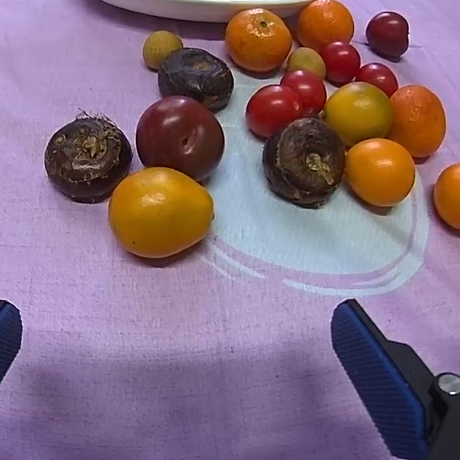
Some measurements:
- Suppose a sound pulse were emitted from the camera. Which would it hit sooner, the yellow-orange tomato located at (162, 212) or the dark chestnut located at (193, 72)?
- the yellow-orange tomato
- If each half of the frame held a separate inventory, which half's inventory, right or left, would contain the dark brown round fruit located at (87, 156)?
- left
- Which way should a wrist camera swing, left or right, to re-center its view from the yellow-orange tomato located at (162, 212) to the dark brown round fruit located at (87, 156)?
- left
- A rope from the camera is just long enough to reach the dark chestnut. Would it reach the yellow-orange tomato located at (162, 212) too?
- yes
